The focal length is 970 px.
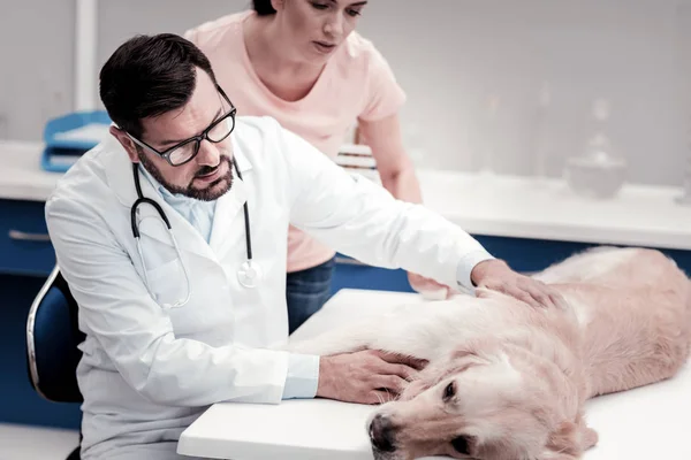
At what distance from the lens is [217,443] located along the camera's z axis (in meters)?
1.41

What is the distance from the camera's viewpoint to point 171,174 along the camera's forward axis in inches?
70.1

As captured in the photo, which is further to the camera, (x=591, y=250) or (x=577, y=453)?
(x=591, y=250)

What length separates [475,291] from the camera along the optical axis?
5.97 feet

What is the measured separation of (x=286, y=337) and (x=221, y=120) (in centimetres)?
54

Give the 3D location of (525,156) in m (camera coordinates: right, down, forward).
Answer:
(0.64, -0.26, 3.47)

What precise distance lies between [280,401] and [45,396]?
0.63 m

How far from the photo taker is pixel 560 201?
10.3 feet

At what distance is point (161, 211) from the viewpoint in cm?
181

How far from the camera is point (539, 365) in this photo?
150 cm

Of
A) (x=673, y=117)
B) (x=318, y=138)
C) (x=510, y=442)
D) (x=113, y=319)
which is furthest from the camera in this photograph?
(x=673, y=117)

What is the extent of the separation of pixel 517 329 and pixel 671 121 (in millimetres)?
2041

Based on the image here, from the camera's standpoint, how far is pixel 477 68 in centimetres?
342

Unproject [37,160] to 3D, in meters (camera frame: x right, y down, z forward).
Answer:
(-1.05, -0.24, 3.31)

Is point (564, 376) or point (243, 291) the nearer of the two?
point (564, 376)

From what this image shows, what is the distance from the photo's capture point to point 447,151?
349cm

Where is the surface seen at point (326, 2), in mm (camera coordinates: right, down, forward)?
(-42, -507, 2168)

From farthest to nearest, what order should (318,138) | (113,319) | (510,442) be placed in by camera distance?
1. (318,138)
2. (113,319)
3. (510,442)

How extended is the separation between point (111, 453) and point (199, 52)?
758 mm

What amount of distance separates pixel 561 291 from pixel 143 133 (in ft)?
2.75

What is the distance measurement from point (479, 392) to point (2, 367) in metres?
2.41

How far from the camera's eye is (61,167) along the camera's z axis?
307 centimetres

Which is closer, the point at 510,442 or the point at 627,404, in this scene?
the point at 510,442
